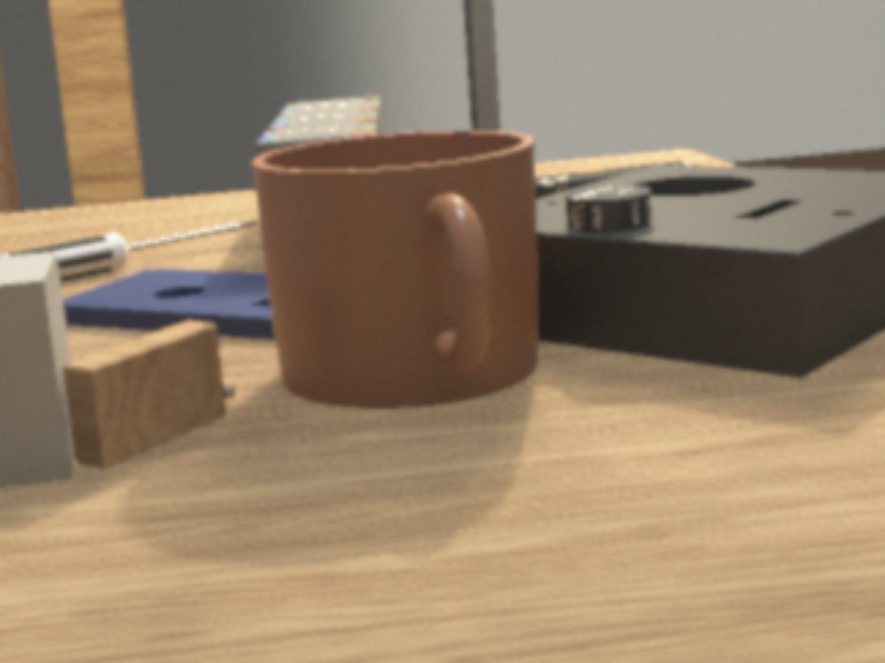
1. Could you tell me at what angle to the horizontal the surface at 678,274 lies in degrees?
90
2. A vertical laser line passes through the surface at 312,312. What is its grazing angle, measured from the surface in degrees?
2
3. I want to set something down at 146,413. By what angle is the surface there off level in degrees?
90
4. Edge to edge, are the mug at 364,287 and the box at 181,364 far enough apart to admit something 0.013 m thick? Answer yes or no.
Yes.
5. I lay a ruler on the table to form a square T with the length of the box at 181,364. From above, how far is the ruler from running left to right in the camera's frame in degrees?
34
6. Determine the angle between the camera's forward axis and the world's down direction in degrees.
75
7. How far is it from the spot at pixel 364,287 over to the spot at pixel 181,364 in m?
0.060
